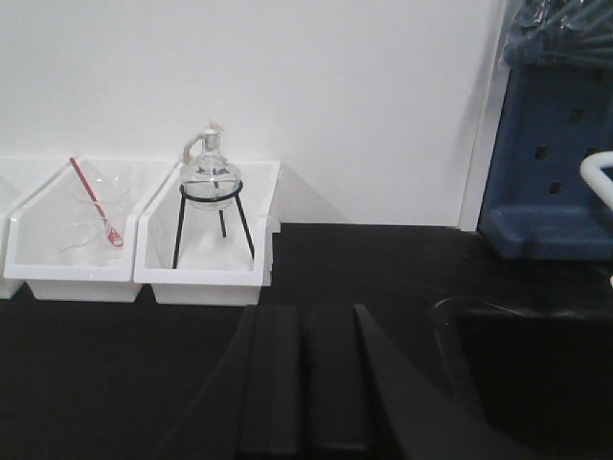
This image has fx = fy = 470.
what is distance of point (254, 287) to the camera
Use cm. 58.7 cm
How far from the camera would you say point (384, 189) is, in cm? 75.7 cm
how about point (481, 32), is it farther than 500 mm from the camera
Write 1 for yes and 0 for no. 1
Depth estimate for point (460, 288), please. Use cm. 64.2 cm
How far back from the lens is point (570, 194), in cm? 71.8 cm
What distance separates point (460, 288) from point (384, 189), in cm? 20.0 cm
